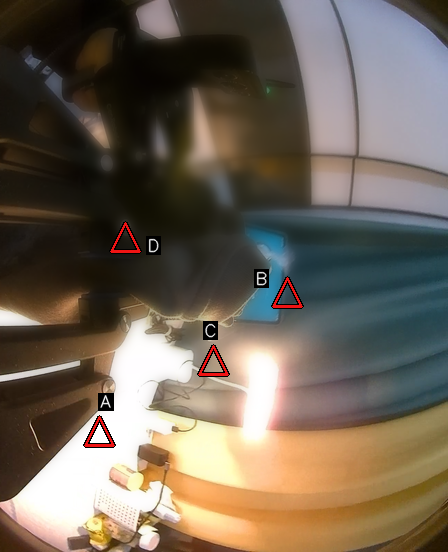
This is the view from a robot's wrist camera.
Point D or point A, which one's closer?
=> point D
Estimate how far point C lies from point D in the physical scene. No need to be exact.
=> around 0.50m
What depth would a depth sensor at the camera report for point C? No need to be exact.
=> around 0.51m
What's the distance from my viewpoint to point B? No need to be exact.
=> around 0.58m
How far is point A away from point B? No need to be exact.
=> around 0.58m
